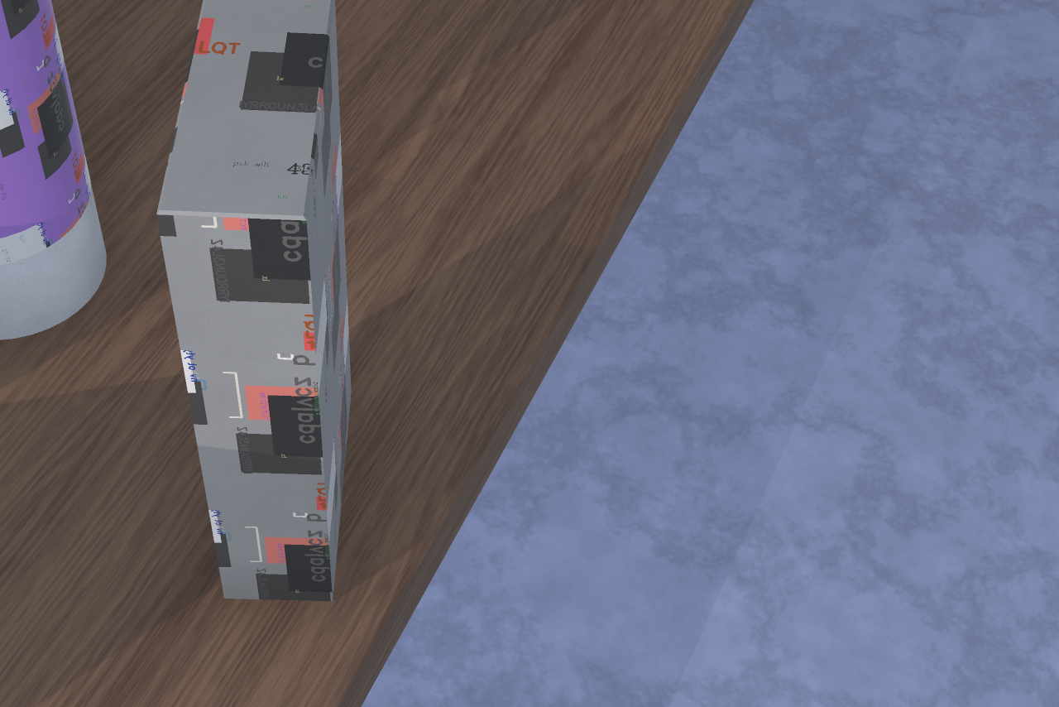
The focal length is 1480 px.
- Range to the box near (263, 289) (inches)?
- About 15.0 in
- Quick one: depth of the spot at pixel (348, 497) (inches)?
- About 20.8 in
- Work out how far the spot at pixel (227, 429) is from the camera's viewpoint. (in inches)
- About 16.8 in
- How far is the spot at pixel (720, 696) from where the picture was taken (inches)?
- About 59.8 in
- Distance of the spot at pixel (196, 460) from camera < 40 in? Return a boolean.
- True
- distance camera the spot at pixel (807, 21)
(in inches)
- About 89.2 in
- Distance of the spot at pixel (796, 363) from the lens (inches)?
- About 71.6 in
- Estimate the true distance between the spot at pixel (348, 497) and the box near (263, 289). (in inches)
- About 6.4 in
